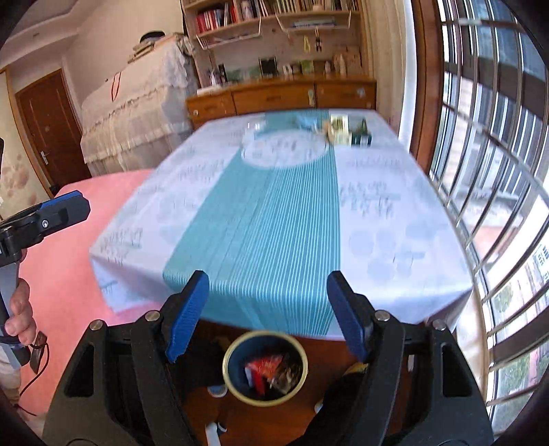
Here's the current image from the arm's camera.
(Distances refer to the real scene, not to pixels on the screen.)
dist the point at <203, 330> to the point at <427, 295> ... 88 cm.
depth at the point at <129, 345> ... 6 cm.
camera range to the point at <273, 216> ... 31 cm.
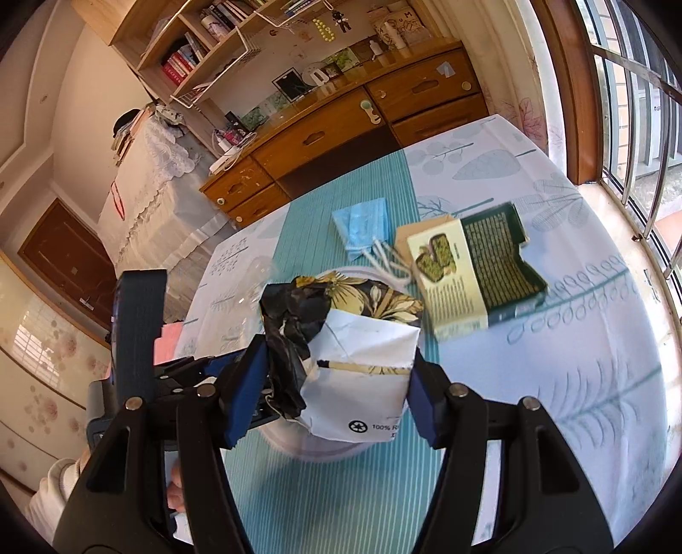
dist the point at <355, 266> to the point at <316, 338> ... 19 cm.
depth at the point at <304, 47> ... 94 cm.
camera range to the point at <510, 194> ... 22 cm.
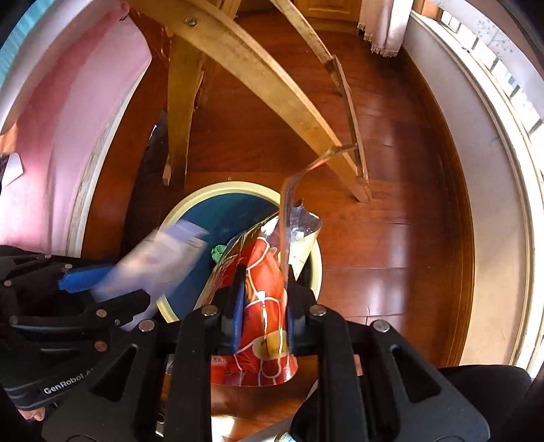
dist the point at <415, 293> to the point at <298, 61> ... 93 cm.
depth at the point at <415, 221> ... 47 cm.
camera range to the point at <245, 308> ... 10 cm.
